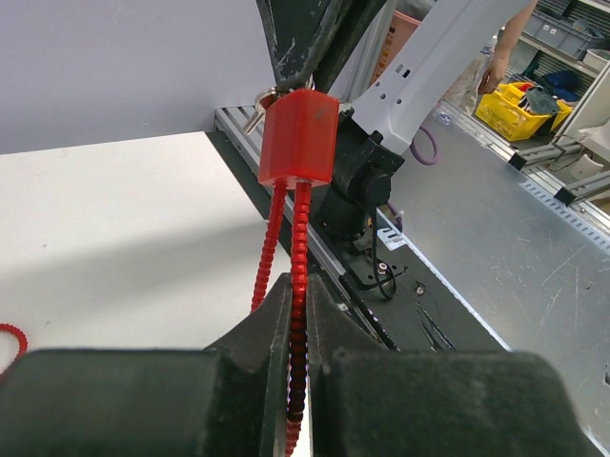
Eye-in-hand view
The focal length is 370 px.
Checking: how far is the spot at pixel (131, 126) from my camera right now?
Approx. 58.5 centimeters.
Find the distance between the spot at pixel (93, 228) and the camera.
Approx. 41.2 centimeters.
From this vantage point, how far off is the spot at pixel (152, 62)?
Approx. 53.9 centimeters.
Which is nearer in depth, the spot at pixel (578, 73) or the spot at pixel (538, 289)?
The spot at pixel (538, 289).
What is the direct line distance between the spot at pixel (538, 289) and the spot at pixel (494, 308)?
Approx. 9.7 centimeters.
Quick one: depth of the spot at pixel (47, 89)?
Approx. 48.9 centimeters.
Guess how far the spot at pixel (494, 308) is from the lens.
Approx. 46.2 centimeters.
